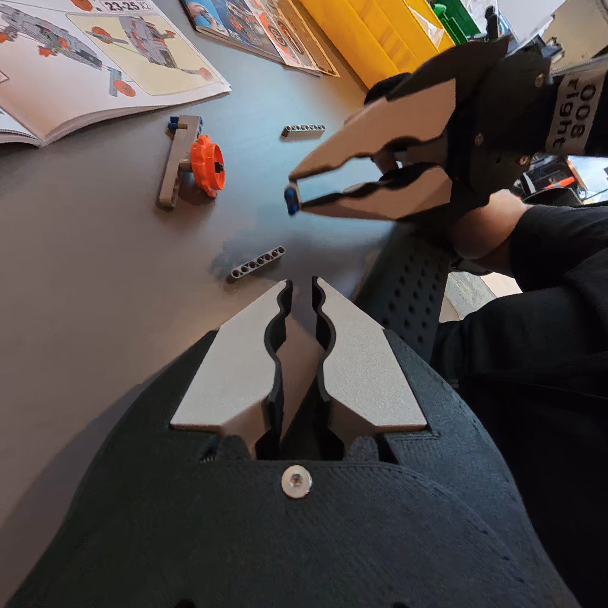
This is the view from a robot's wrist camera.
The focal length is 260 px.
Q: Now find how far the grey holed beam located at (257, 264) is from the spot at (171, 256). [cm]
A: That's roughly 5.9 centimeters.
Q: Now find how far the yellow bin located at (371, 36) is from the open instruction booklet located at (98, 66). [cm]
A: That's roughly 42.5 centimeters.
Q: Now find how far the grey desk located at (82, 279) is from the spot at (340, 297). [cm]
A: That's roughly 13.9 centimeters.
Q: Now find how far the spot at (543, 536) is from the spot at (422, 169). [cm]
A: That's roughly 25.8 centimeters.
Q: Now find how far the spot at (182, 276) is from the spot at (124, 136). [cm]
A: That's roughly 11.0 centimeters.
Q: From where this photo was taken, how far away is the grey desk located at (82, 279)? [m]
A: Roughly 0.139 meters.
